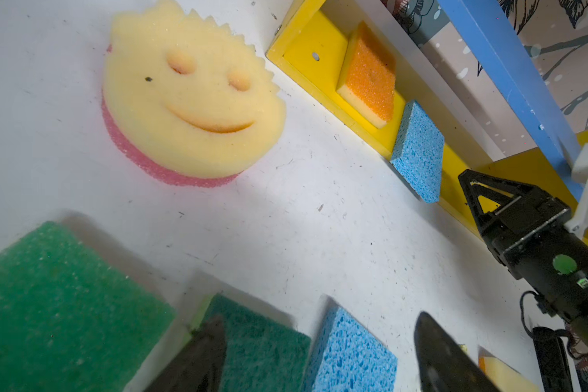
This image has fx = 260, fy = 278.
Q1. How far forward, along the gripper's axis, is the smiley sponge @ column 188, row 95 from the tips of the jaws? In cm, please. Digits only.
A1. 9.2

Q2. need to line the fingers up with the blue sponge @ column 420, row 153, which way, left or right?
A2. right

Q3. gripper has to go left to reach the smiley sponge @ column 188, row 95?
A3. Yes.

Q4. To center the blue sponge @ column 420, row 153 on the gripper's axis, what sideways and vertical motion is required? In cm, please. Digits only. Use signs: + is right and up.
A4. [13.1, -3.8]

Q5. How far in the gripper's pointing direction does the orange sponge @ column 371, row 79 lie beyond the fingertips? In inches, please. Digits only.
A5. 9.8

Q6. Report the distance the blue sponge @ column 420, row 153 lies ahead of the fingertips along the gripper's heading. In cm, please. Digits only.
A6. 24.3

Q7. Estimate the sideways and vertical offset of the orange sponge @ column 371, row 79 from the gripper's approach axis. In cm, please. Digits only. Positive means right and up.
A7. [6.4, 4.4]

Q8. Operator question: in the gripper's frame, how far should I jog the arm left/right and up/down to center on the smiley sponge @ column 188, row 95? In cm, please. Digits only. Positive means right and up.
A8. [-7.2, 5.8]

